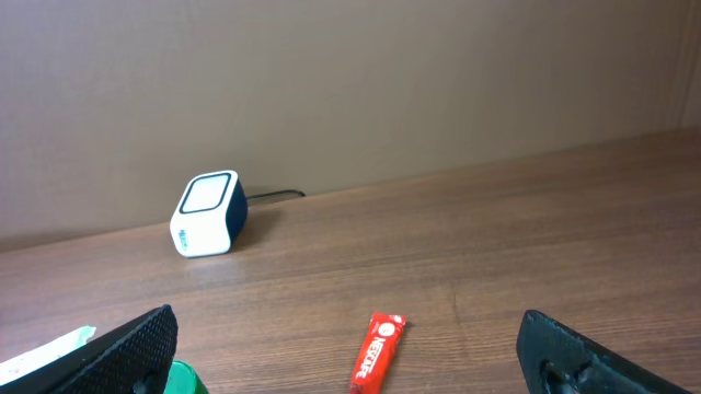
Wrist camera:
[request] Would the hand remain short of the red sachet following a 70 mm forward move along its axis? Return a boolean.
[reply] true
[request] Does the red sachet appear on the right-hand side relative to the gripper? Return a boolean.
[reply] true
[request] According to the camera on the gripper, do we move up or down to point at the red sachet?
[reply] down
